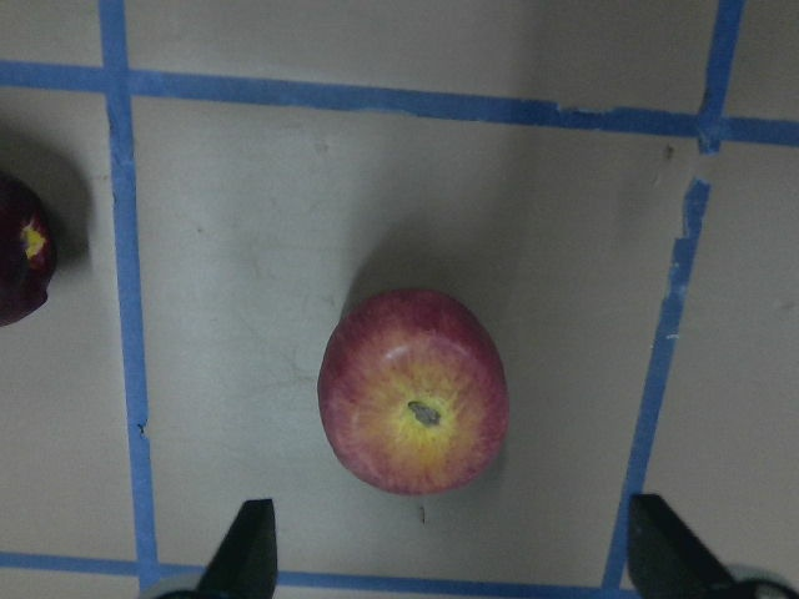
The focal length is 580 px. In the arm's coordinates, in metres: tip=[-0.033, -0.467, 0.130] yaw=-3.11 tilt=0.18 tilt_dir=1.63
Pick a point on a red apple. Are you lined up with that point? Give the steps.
Red apple: at (412, 377)
Spot straight below the gripper: (437, 424)
Error right in the image ~ -0.008 m
Error up in the image ~ 0.018 m
Image right, in the arm's axes = (cos(yaw), sin(yaw)) = (cos(-3.11), sin(-3.11)) = (-1.000, -0.032)
Image up, in the arm's axes = (-sin(yaw), cos(yaw)) = (0.032, -1.000)
Move = error right * image right + error up * image up = -0.008 * (-1.000, -0.032) + 0.018 * (0.032, -1.000) = (0.009, -0.018) m
Target = tip + move = (-0.033, -0.467) + (0.009, -0.018) = (-0.024, -0.485) m
Length of the move = sqrt(0.009**2 + (-0.018)**2) = 0.02012 m
Lined up (within 0.02 m)? 0.02012 >= 0.02, so no
